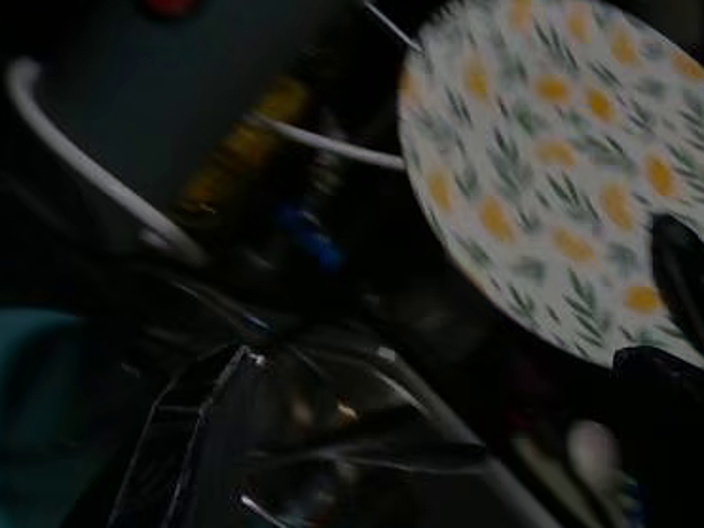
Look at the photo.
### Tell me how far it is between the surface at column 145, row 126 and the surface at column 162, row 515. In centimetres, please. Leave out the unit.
39.4

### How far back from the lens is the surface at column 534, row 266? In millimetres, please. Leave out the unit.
289

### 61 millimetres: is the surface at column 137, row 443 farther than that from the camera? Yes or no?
Yes.

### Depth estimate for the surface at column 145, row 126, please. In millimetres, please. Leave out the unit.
440

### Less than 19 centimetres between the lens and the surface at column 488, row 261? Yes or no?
No.

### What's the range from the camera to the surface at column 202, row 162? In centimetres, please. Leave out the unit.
47.7

